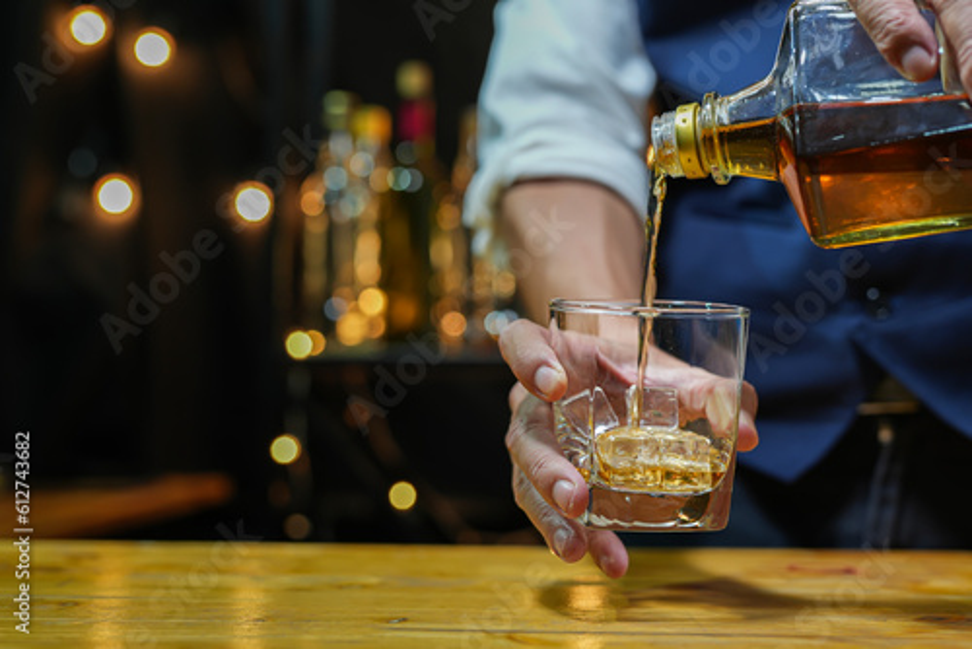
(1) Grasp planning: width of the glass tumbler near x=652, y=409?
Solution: 0.076 m.
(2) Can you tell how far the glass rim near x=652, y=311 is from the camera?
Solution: 0.634 m.
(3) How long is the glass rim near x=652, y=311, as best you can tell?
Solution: 0.082 m.
